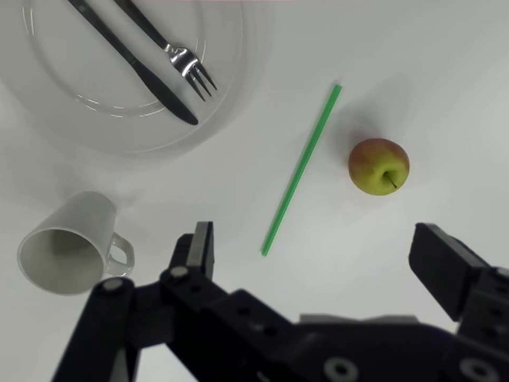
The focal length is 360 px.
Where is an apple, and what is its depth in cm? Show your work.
Position in the image: (377, 159)
Edge pixels: (379, 138), (379, 194)
Size in the image = 194 - 138 = 56 px
Real size ≈ 6.6 cm
Depth = focal length · real size / size in the image = 360 · 6.6 / 56 = 42.4 cm
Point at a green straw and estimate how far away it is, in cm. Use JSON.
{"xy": [337, 86], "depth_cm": 42.1}
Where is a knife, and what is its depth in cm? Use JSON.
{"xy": [165, 96], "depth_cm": 39.1}
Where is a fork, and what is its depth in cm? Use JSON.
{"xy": [186, 62], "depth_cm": 38.2}
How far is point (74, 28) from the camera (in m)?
0.37
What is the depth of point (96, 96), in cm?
39.8
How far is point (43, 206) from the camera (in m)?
0.47
